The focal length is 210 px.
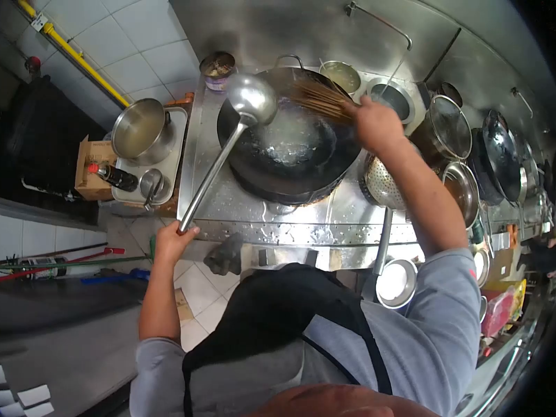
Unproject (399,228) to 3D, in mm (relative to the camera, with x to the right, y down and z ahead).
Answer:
(475, 80, 731)

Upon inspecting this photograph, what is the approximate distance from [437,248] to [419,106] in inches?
32.33

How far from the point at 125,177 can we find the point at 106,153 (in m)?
0.269

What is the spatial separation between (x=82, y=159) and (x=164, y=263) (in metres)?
0.797

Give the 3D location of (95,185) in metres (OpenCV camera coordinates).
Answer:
(-0.874, -0.103, 0.747)

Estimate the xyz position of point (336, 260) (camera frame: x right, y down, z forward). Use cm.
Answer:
(19.5, 17.0, 67.0)

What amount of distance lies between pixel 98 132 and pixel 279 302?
4.925 feet

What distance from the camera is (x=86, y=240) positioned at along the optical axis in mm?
1148

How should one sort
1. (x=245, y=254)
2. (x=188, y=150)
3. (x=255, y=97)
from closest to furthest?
1. (x=255, y=97)
2. (x=245, y=254)
3. (x=188, y=150)

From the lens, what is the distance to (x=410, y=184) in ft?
0.959

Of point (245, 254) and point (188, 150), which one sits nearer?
point (245, 254)

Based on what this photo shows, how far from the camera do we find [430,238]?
284mm

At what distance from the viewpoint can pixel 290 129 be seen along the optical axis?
27.03 inches

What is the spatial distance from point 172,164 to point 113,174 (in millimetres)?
257

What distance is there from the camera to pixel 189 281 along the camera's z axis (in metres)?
1.380

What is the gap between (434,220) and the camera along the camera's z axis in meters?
0.274

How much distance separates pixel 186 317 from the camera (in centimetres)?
133.5

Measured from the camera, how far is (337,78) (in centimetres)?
69.7

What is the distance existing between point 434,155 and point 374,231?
0.399 metres

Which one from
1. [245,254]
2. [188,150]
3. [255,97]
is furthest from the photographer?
[188,150]

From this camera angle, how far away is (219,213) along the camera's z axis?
732mm

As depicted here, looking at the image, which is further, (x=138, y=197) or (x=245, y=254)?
(x=138, y=197)

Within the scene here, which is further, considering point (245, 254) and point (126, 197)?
point (126, 197)
